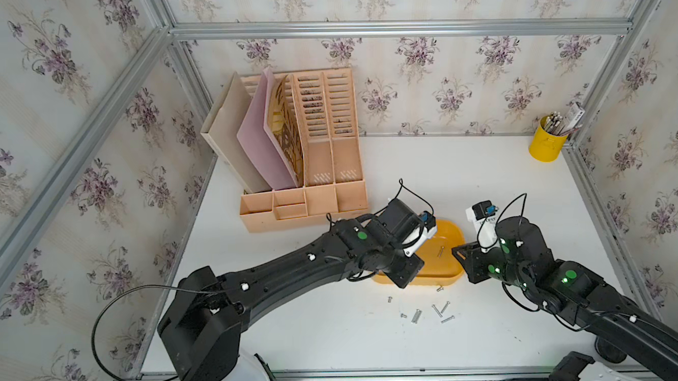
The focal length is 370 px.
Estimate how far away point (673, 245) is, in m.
0.89
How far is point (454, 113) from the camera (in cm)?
121.7
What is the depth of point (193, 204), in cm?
110.7
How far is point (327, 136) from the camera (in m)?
1.20
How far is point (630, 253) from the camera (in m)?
1.02
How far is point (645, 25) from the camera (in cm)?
95.0
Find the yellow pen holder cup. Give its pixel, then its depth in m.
(545, 145), 1.115 m
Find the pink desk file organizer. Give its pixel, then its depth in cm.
(312, 126), 116.4 cm
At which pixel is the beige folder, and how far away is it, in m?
(223, 126), 0.848 m
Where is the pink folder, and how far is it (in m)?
(276, 174), 0.974 m
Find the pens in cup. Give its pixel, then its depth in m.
(564, 125), 1.095 m
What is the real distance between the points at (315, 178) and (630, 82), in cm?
92.5
